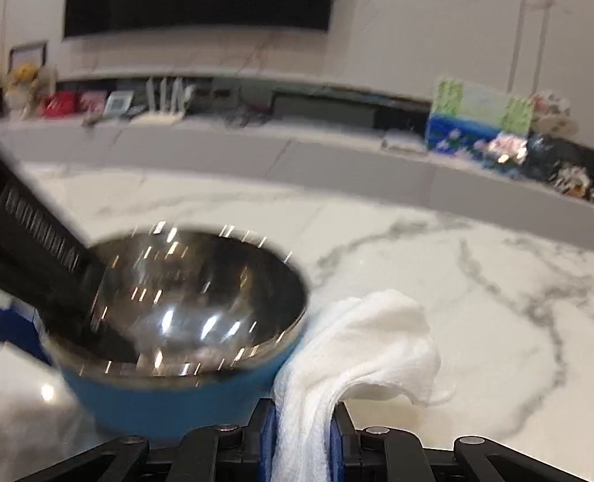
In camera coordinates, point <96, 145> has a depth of 1623 mm.
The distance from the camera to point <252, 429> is 99 mm.
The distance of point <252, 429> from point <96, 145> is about 1784 mm.
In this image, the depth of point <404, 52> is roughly 1516 mm.
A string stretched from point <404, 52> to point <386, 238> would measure 1321 mm.
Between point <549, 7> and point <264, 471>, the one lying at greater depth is point <549, 7>.
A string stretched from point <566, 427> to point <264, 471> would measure 230 mm.
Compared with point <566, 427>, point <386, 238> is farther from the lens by 241 mm.
